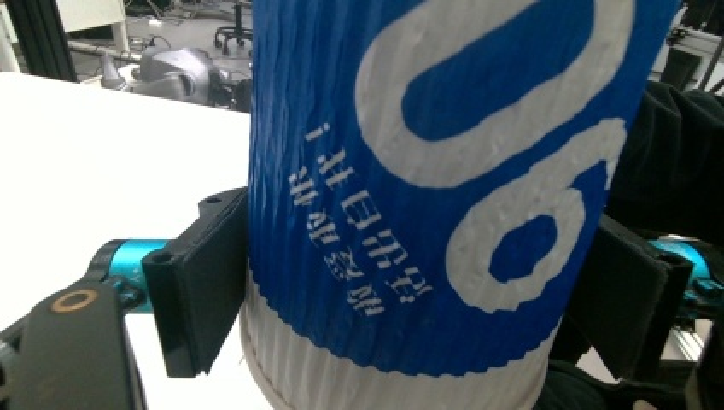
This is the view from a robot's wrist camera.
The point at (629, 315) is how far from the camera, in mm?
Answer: That's 70 mm.
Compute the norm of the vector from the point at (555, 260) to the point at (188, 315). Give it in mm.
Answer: Just about 65 mm.
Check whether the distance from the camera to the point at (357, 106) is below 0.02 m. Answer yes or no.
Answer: No.
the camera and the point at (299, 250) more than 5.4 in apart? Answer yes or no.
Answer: No.
